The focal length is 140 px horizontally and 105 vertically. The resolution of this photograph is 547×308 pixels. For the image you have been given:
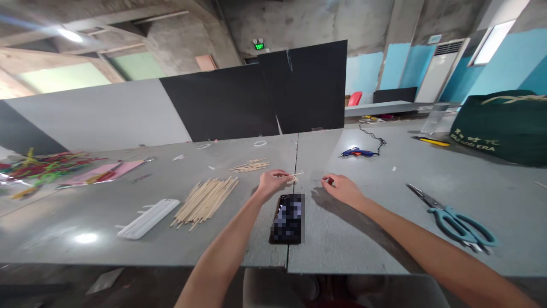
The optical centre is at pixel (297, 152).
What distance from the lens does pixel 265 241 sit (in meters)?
0.350

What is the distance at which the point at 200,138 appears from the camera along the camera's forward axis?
3.720 feet

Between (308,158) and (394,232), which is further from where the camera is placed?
(308,158)

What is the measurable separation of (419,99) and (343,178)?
494.2 centimetres

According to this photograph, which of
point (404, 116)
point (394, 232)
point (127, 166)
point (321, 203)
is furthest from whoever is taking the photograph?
point (404, 116)

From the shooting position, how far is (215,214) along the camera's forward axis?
1.471 ft

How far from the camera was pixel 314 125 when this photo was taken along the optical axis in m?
0.993

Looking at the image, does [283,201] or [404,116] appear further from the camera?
[404,116]

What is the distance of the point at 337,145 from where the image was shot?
775 millimetres

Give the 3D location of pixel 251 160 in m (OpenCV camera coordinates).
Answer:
(-0.247, 0.054, 0.741)

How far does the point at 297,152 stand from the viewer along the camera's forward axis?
29.70 inches

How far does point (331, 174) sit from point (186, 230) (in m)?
0.481

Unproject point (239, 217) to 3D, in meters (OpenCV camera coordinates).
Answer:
(-0.142, 0.208, 0.342)

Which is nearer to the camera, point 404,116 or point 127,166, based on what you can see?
point 127,166

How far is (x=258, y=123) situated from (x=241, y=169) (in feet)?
1.615

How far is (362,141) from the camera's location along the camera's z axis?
78.2 centimetres

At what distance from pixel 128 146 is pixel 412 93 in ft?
18.832

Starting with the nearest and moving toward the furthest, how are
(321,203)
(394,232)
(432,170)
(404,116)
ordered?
(394,232)
(321,203)
(432,170)
(404,116)

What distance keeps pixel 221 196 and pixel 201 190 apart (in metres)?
0.106

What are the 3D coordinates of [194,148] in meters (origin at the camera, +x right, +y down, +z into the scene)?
(-0.763, -0.051, 1.028)

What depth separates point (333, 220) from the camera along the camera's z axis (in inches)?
14.83

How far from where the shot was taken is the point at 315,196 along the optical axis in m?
0.457

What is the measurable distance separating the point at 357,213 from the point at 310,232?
144 millimetres
